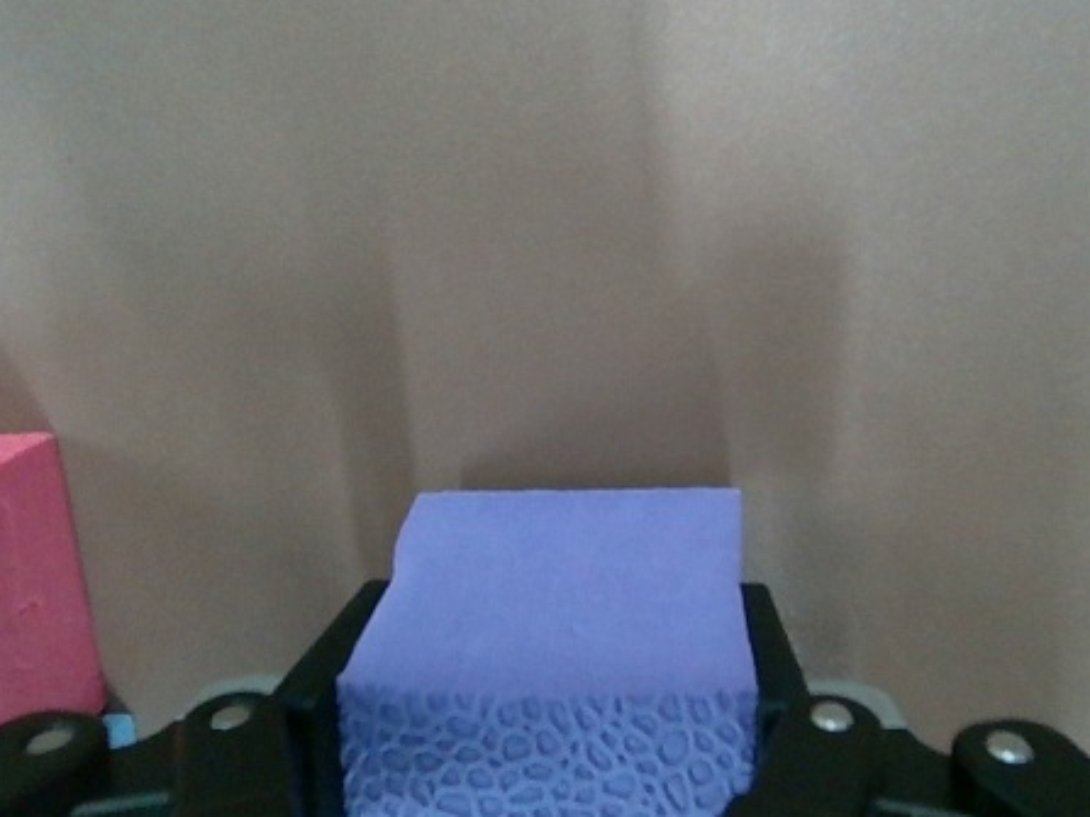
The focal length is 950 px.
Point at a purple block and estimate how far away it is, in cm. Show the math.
Position in the image: (547, 686)
Edges: (340, 685), (754, 685)
Apparent size = 754 − 340 = 414 px
Physical size ≈ 5.4 cm
Depth = focal length × physical size ÷ apparent size = 950 × 5.4 ÷ 414 = 12.4 cm
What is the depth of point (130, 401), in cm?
18.1
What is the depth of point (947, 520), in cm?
18.0
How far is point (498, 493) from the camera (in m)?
0.17
